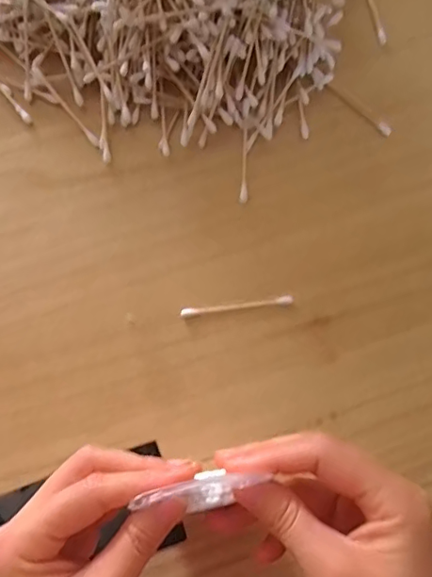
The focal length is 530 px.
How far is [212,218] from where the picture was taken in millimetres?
356

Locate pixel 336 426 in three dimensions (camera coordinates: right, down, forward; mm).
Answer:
(73, 84, 326)

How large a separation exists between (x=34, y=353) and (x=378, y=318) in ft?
0.719

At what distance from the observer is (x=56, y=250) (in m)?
0.347

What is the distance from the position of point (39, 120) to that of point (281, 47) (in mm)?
173

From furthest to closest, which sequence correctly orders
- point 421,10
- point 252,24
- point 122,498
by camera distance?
1. point 421,10
2. point 252,24
3. point 122,498

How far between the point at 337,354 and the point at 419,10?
0.259 m

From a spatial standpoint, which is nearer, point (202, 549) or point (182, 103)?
point (202, 549)

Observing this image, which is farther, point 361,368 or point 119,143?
point 119,143

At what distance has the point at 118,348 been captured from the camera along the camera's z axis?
336 millimetres

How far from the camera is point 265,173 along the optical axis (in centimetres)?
36.2

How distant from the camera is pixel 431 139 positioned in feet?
1.215

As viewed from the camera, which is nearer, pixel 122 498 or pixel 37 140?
pixel 122 498

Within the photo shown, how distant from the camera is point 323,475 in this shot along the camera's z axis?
238 millimetres

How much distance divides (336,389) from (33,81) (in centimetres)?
29.2

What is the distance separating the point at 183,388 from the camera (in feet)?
1.089

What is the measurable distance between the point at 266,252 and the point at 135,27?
170 mm

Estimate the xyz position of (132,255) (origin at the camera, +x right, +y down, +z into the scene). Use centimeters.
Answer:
(-5.5, -2.1, 34.9)

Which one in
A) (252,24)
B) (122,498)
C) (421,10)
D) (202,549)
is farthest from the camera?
(421,10)

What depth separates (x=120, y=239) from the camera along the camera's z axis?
13.81 inches

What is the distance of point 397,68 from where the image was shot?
38.5 centimetres

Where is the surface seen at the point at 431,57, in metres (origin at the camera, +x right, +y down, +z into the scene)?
(0.153, -0.164, 0.387)

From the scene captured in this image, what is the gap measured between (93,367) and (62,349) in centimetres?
2.3
